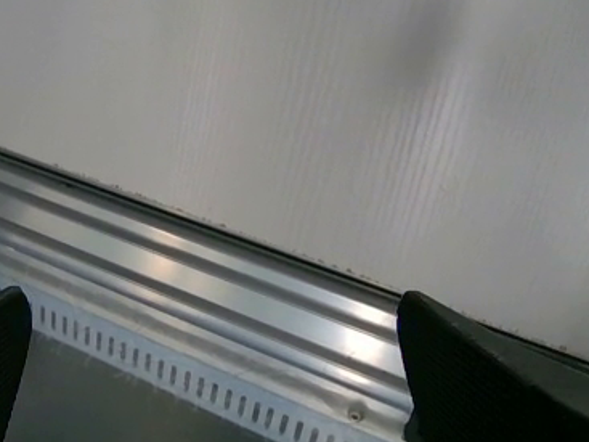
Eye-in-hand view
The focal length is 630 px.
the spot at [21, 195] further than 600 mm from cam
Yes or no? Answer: No
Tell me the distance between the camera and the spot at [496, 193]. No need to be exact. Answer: Somewhere near 336 mm.
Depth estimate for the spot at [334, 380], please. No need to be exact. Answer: Roughly 406 mm from the viewpoint.
